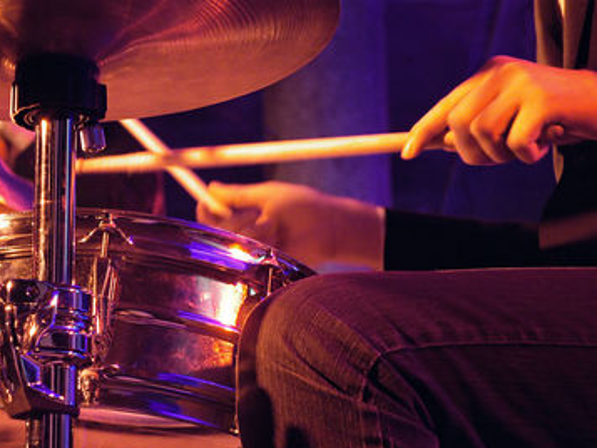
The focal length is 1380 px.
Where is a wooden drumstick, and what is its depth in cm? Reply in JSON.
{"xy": [251, 154], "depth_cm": 119.7}
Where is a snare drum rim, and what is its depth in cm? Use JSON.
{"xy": [193, 231], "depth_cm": 114.2}
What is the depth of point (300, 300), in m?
0.83
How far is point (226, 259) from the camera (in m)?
1.15
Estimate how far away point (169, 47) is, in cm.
104.7
